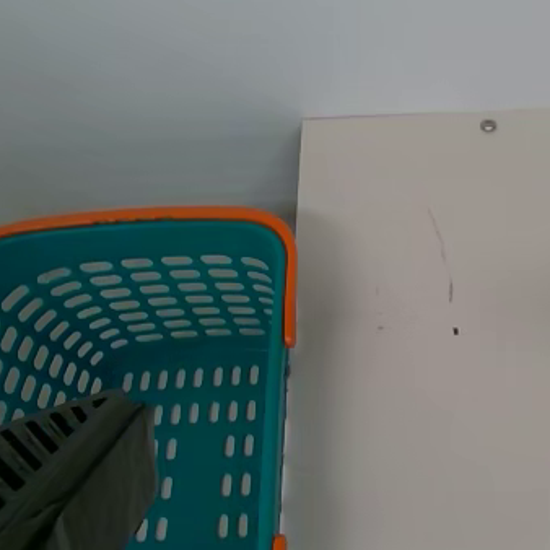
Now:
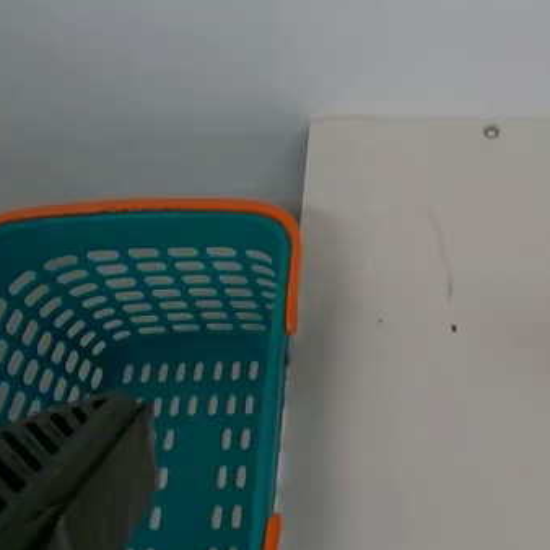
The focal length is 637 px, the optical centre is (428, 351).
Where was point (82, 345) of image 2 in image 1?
[79, 356]
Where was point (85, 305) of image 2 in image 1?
[80, 316]
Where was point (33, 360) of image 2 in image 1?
[30, 376]
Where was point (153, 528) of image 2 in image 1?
[160, 538]
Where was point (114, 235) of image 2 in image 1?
[107, 246]
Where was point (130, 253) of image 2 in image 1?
[124, 263]
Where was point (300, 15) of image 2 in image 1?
[288, 12]
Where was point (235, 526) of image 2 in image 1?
[242, 534]
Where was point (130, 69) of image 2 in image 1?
[116, 72]
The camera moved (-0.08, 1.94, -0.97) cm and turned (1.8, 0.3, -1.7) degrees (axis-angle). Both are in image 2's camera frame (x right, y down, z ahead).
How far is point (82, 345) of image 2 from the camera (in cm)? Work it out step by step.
Same point in image 1: (79, 356)
Lens distortion: small
Without the rotation = (79, 356) rotated by (-1.8, -0.3, 1.7) degrees = (74, 366)
Disparity in y = 366 - 345 = 21 px
Pixels from centre = 366 - 351 = 15 px
Depth = (focal length * move down - pixels from centre * move ahead) / disparity = (637 * 1.94 - 15 * (-0.97)) / 21 = (1235.78 - (-14.55)) / 21 = 1250.33 / 21 = 59.5 cm
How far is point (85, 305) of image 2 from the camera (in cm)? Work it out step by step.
Same point in image 1: (80, 316)
Lens distortion: small
Without the rotation = (80, 316) rotated by (-1.8, -0.3, 1.7) degrees = (77, 326)
Disparity in y = 326 - 305 = 21 px
Pixels from centre = 326 - 351 = -25 px
Depth = (focal length * move down - pixels from centre * move ahead) / disparity = (637 * 1.94 - (-25) * (-0.97)) / 21 = (1235.78 - 24.25) / 21 = 1211.53 / 21 = 57.7 cm
